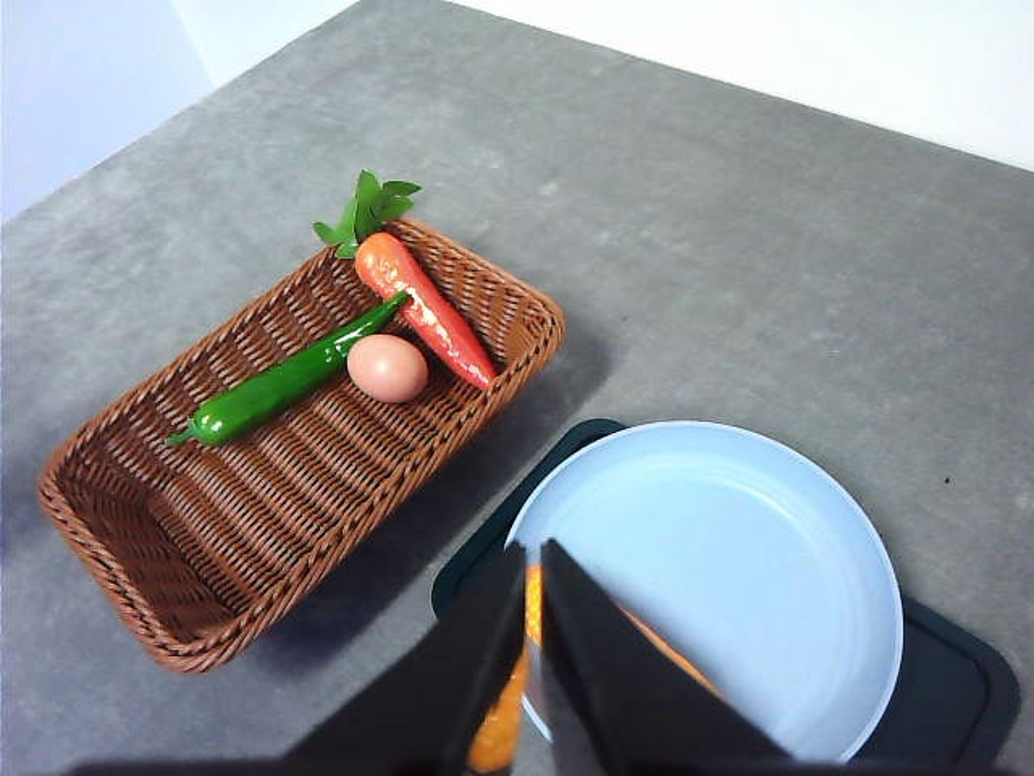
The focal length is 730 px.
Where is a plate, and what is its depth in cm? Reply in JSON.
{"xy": [708, 526], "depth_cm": 41.6}
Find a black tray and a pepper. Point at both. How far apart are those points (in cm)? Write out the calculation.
Black tray: pixel (954, 710), depth ≈ 34.8 cm
Pepper: pixel (231, 413), depth ≈ 46.6 cm
Gap across the image ≈ 41.6 cm
Depth gap = 46.6 − 34.8 = 11.8 cm
Straight-line distance = √(gap across the image² + depth gap²) = √(41.6² + 11.8²) = 43.2 cm
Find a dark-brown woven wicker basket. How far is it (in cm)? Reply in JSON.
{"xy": [202, 540], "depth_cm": 45.4}
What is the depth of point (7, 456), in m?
0.528
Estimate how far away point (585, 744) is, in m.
0.078
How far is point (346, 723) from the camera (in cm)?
7.0
